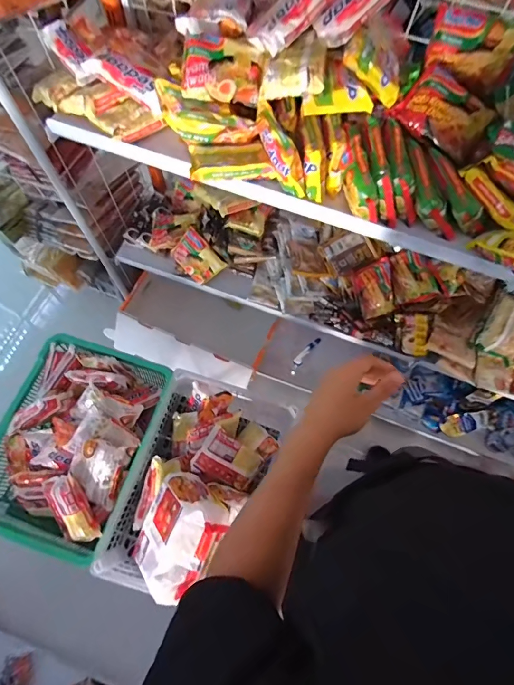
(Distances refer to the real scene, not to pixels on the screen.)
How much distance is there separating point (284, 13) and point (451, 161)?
33.6 cm

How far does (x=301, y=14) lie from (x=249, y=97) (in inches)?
5.10

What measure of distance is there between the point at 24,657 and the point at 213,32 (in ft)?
5.002

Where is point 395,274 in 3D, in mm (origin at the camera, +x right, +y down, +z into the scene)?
(342, -167, 894)

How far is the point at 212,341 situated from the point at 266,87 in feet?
3.537

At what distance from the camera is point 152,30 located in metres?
0.760

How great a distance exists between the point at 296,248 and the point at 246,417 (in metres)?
0.462

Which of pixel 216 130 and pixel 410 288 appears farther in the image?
pixel 410 288

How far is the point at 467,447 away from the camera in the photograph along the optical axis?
1.237m

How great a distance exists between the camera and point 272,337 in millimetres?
1266

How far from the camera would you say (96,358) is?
2.799 feet

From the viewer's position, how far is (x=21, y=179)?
861mm

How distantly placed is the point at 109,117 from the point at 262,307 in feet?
1.730

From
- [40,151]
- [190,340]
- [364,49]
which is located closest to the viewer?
[364,49]

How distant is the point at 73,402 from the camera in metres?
0.878

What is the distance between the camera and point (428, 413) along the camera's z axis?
1251 millimetres

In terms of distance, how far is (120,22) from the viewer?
29.22 inches

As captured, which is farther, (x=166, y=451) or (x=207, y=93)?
(x=166, y=451)

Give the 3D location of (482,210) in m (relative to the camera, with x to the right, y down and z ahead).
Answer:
(0.348, -0.204, 0.561)

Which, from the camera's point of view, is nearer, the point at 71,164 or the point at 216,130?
the point at 216,130

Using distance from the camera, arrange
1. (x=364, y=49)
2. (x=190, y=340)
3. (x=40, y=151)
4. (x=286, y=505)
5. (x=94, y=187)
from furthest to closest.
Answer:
1. (x=190, y=340)
2. (x=94, y=187)
3. (x=40, y=151)
4. (x=364, y=49)
5. (x=286, y=505)

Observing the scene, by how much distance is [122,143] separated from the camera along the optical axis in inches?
25.12

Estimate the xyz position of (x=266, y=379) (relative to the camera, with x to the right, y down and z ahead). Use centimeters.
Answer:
(3.2, 12.8, 126.7)
